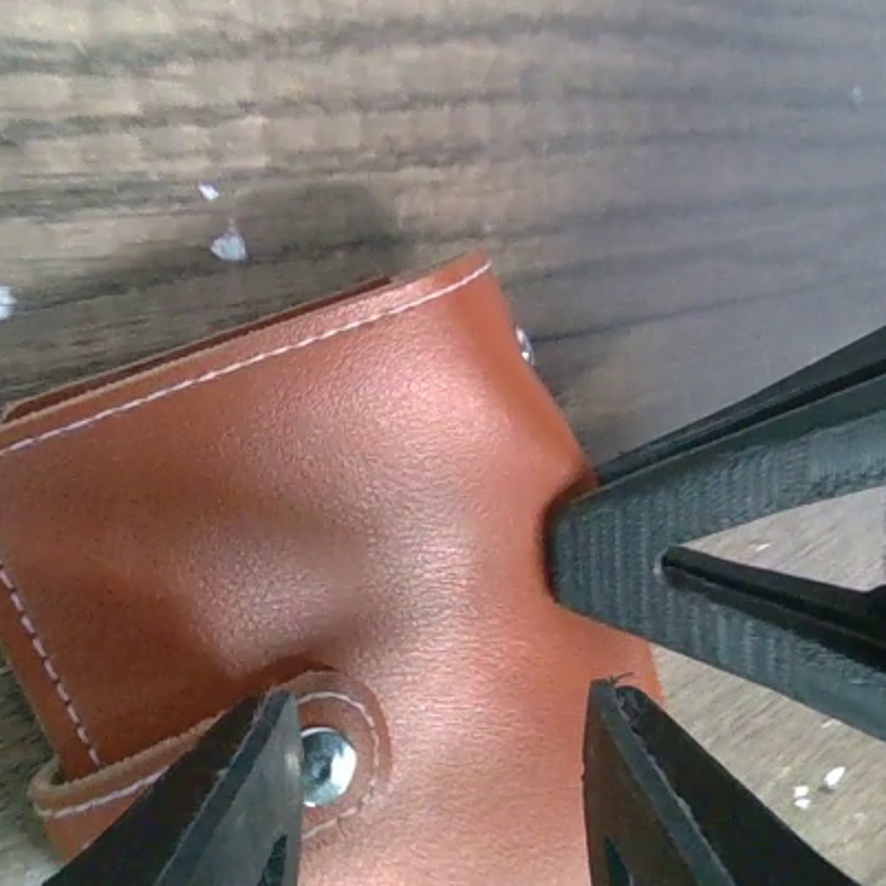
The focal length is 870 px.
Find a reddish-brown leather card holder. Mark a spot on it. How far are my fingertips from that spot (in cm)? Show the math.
Where the fingertips would meet: pixel (444, 741), depth ≈ 9.5 cm
Reddish-brown leather card holder: pixel (300, 501), depth ≈ 10.7 cm
Ahead = object depth - fingertip depth = 10.7 - 9.5 = 1.2 cm
Right of the fingertips ≈ -1.8 cm
Down from the fingertips ≈ -2.5 cm
Total distance = √(ahead² + right² + down²) = √(1.2² + (-1.8)² + (-2.5)²) = 3.3 cm
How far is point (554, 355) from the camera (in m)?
0.162
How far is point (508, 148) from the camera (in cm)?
15.6
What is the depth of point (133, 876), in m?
0.058
